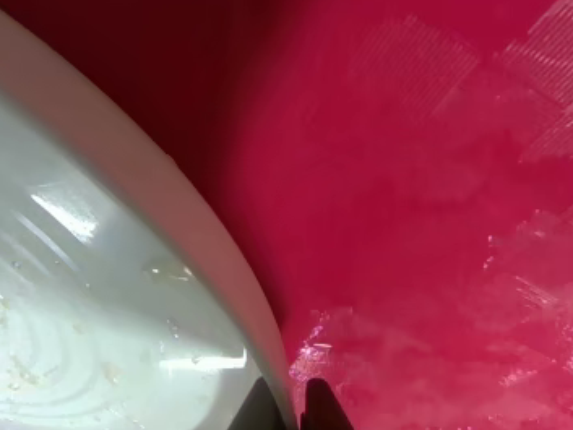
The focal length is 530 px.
Operator: Is the part of the wet tray at (555, 164) lost if only the left half of the frame is kept?
Robot: yes
Operator: Compared with panning right, does panning the camera left carry less or more chance of the wet tray at (555, 164) blocking the middle of the view?
Robot: less
